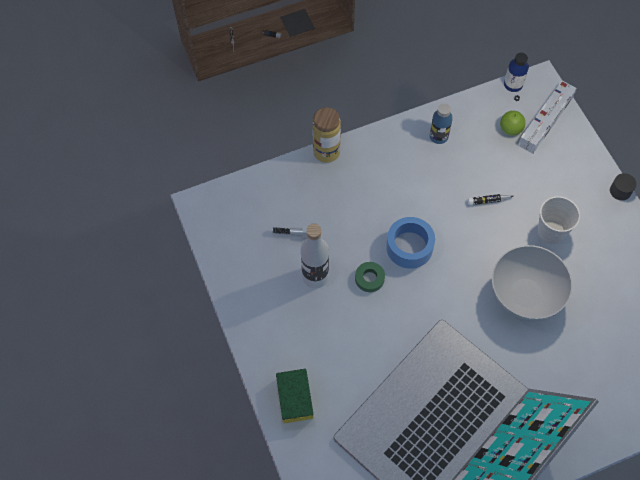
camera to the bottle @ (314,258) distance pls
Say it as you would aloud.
One hundred ninety-one centimetres
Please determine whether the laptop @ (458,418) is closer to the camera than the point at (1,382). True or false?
True
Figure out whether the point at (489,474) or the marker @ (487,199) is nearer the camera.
The point at (489,474)
